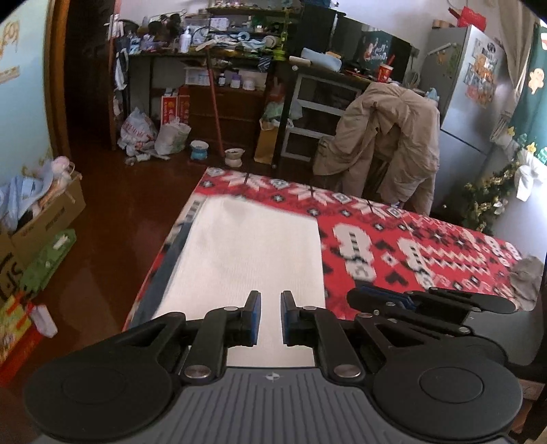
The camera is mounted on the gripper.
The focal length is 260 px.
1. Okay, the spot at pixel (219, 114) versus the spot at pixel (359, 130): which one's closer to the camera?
spot at pixel (359, 130)
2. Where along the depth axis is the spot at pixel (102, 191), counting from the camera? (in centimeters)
121
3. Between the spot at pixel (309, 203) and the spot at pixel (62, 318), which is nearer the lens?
spot at pixel (309, 203)
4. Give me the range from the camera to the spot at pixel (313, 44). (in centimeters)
117
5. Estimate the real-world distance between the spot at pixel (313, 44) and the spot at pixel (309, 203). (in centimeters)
130
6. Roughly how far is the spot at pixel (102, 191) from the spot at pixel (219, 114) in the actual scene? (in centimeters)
88
